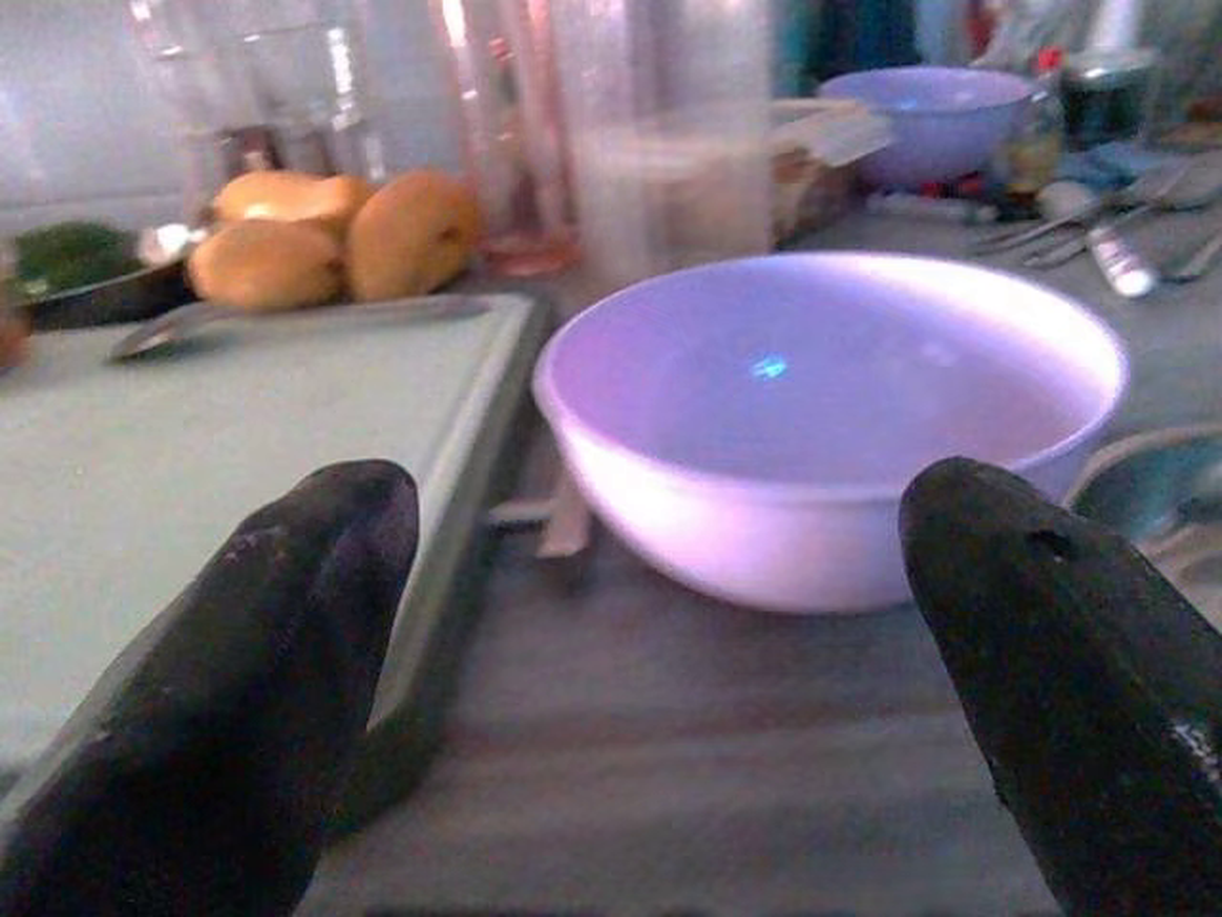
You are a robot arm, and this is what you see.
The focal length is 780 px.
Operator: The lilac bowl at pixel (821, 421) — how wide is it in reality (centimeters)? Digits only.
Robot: 11.1
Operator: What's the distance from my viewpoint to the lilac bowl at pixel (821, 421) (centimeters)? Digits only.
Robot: 24.1
